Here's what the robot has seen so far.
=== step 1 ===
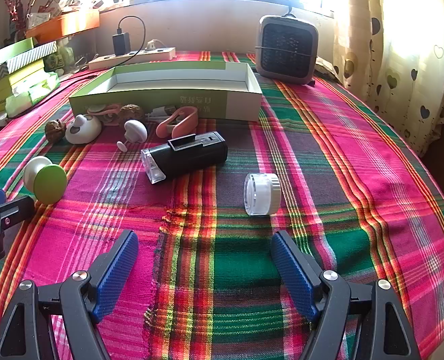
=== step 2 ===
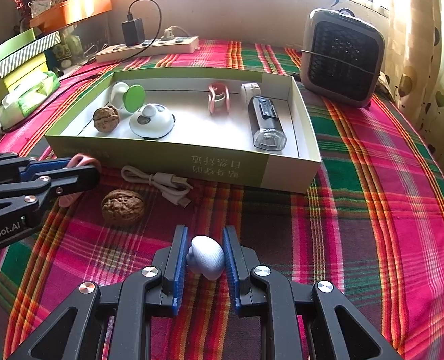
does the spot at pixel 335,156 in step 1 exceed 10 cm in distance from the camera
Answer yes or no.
yes
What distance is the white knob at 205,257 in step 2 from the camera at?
around 9.8 cm
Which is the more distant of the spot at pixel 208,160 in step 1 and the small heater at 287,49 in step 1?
the small heater at 287,49 in step 1
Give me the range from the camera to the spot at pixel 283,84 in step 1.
around 34.1 cm
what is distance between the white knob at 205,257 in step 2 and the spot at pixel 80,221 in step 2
around 10.5 cm
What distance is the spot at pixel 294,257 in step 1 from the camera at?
around 8.8 cm
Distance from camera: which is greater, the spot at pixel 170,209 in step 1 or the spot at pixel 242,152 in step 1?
the spot at pixel 242,152 in step 1
